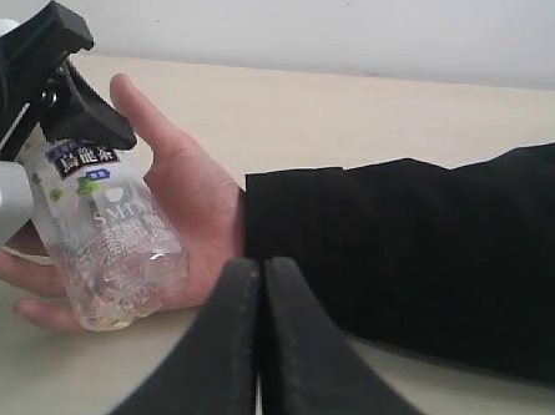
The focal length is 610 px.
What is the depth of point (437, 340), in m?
0.330
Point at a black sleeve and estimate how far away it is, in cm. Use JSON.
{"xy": [460, 244], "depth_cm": 32.0}
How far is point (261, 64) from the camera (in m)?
0.707
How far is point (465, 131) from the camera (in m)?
0.596
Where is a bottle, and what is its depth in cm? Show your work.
Location: (110, 232)
Edge pixels: (46, 246), (150, 192)
Apparent size = √((150 − 46)² + (246 − 192)²) = 117 px
Physical size ≈ 5.0 cm
Depth = focal length × physical size / apparent size = 610 × 5.0 / 117 = 26.1 cm
